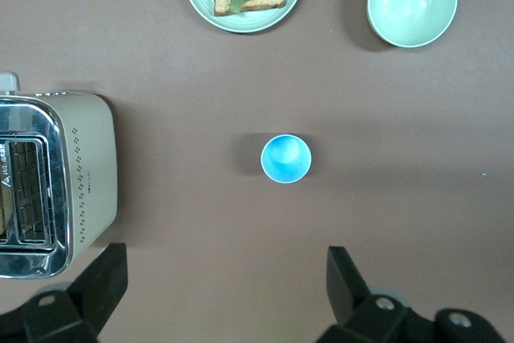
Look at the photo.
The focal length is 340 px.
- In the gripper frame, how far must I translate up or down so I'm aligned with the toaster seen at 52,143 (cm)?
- up 2.9 cm
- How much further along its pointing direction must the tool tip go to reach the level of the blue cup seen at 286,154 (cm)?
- around 43.5 cm
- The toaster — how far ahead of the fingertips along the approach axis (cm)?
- around 27.1 cm
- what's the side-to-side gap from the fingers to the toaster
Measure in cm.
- left 24.2 cm
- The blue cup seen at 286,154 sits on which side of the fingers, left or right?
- right
